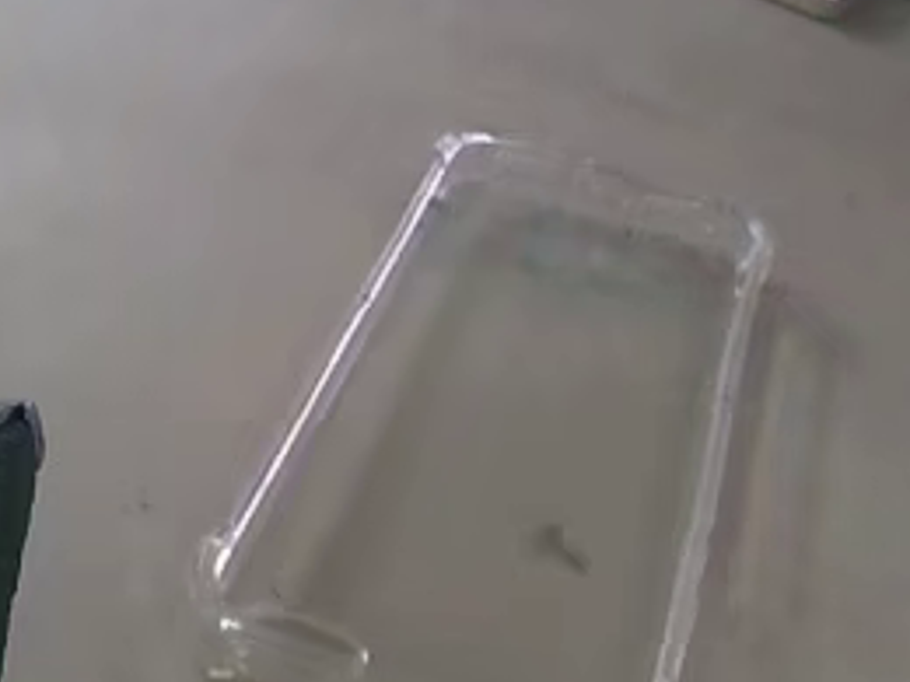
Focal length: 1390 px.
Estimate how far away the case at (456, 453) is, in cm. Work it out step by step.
True size: about 5.8 cm
Opposite edges: (300, 408), (714, 527)
Size in the image = sqrt((714 - 300)^2 + (527 - 408)^2) = 431 px
Depth = focal length * true size / size in the image = 1390 * 5.8 / 431 = 18.7 cm
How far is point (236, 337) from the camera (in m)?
0.196
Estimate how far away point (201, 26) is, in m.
0.261
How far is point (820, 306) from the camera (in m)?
0.224
